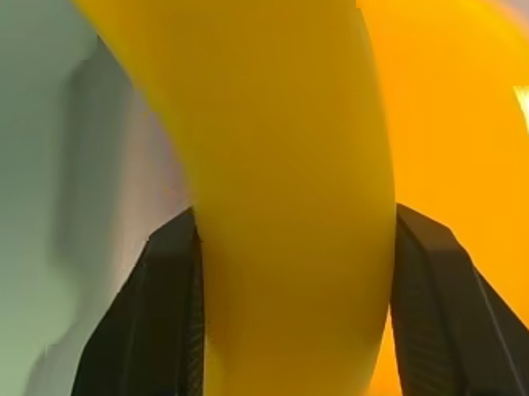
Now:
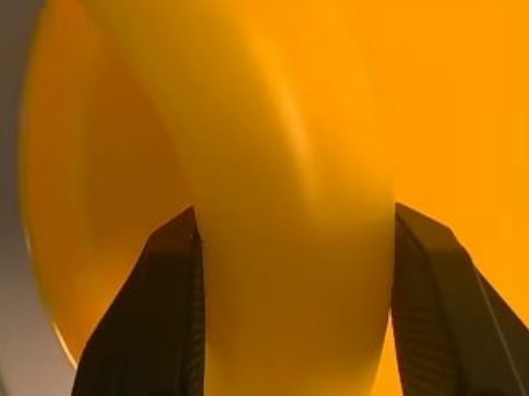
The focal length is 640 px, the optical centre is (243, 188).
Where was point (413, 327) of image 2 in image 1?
on the gripper
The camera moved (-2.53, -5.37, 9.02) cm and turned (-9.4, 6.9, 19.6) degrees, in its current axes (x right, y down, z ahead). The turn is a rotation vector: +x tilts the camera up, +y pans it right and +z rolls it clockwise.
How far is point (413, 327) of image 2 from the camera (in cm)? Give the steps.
Match in image 1: it moves with the camera, so can't triangulate
Estimated depth ≈ 10.3 cm
